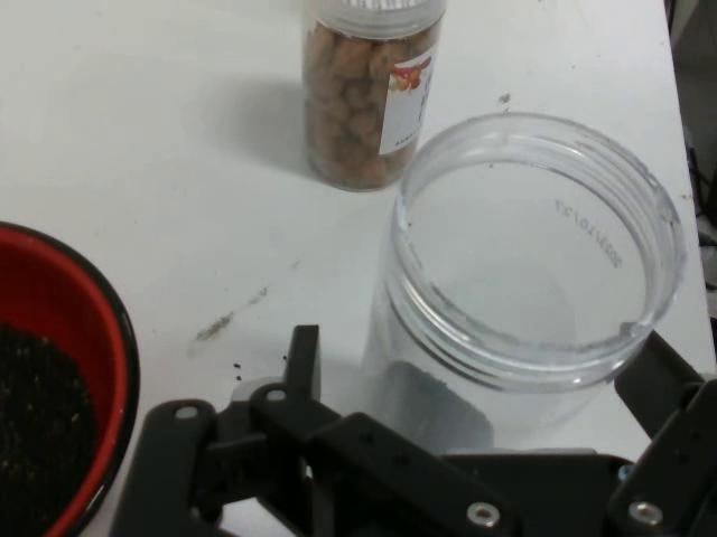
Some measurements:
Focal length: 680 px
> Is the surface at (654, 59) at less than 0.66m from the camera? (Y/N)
Y
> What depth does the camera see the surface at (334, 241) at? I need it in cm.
35.3cm
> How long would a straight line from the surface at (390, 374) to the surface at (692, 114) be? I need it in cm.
118.7cm
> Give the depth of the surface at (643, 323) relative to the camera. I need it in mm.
137mm
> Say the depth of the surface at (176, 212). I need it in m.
0.356m
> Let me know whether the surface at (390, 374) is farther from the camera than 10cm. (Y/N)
Y
